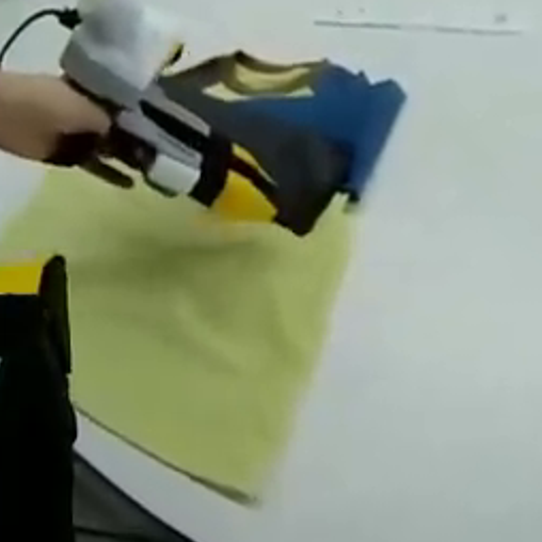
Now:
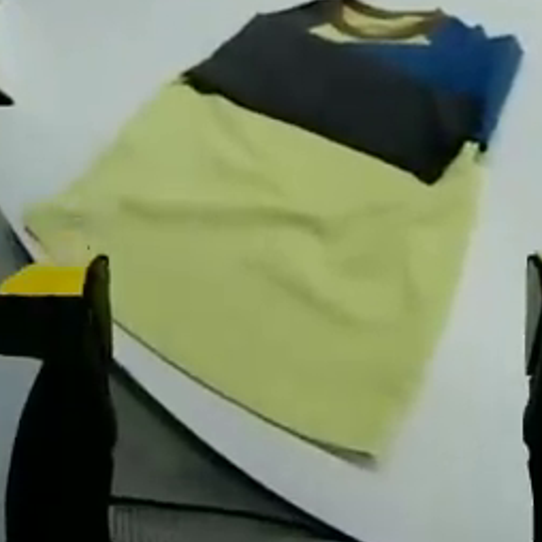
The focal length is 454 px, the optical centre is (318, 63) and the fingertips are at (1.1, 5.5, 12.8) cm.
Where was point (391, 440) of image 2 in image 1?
[269, 479]
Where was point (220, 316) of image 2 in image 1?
[118, 364]
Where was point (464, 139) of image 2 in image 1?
[334, 190]
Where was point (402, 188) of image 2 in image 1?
[277, 241]
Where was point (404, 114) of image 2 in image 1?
[283, 166]
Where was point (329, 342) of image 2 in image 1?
[210, 388]
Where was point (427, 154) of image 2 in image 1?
[301, 207]
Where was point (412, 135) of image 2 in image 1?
[289, 188]
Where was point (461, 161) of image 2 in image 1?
[331, 212]
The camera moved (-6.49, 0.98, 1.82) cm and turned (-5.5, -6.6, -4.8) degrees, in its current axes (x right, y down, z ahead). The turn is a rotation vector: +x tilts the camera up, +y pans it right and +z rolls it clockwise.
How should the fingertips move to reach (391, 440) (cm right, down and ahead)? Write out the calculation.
Same point in image 1: (269, 479)
Lens distortion: too large to triangulate
Depth by eye ≈ 17.8 cm
Right of the camera ≈ 3.9 cm
Down from the camera ≈ 20.2 cm
Offset = (right, down, depth) − fingertips = (3.9, 20.2, 17.8) − (1.1, 5.5, 12.8) = (2.8, 14.7, 5.0) cm
If I closed now, would that point be between the fingertips? no
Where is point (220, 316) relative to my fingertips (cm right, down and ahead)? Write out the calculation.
Same point in image 1: (118, 364)
Lens distortion: too large to triangulate
Depth by eye ≈ 26.5 cm
Right of the camera ≈ -6.5 cm
Down from the camera ≈ 17.0 cm
Offset = (right, down, depth) − fingertips = (-6.5, 17.0, 26.5) − (1.1, 5.5, 12.8) = (-7.6, 11.5, 13.7) cm
If I closed now, would that point be between the fingertips? no
